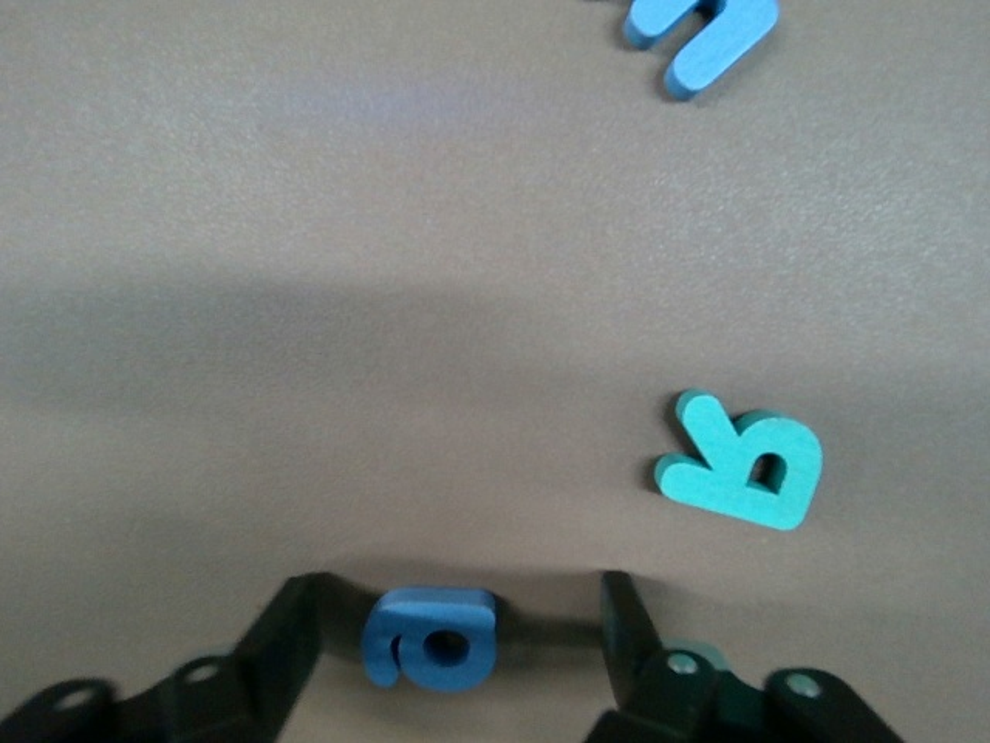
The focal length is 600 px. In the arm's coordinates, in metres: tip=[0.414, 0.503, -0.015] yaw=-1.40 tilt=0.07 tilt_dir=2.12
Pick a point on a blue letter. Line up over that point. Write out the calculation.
Blue letter: at (432, 636)
Going straight down, the gripper lands at: (459, 591)
Error right in the image ≈ -0.005 m
Error up in the image ≈ -0.005 m
Image right, in the arm's axes = (cos(yaw), sin(yaw)) = (cos(-1.40), sin(-1.40)) = (0.170, -0.985)
Image up, in the arm's axes = (-sin(yaw), cos(yaw)) = (0.985, 0.170)
Move = error right × image right + error up × image up = -0.005 × (0.170, -0.985) + (-0.005) × (0.985, 0.170) = (-0.006, 0.004) m
New position = tip + move = (0.414, 0.503) + (-0.006, 0.004) = (0.408, 0.507) m
Distance to move = √((-0.006)² + 0.004²) = 0.007 m
Lined up before moving (within 0.02 m)? 0.007 < 0.02, so yes
